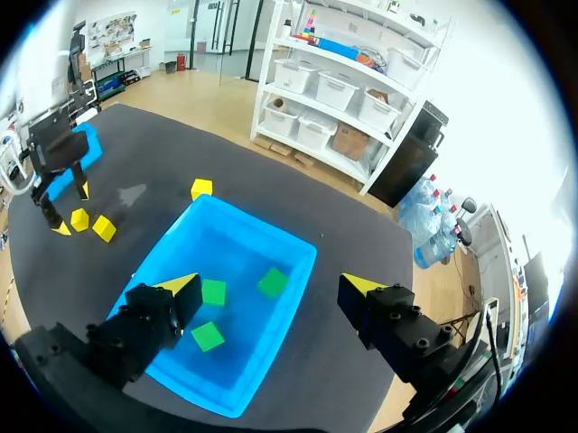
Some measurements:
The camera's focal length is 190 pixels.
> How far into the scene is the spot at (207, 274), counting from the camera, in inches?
9.6
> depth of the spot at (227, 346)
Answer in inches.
7.5
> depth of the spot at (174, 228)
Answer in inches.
8.1
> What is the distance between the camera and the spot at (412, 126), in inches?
41.0
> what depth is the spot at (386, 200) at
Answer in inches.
58.9
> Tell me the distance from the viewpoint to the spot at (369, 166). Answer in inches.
60.4
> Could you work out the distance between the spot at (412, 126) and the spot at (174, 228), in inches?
60.3
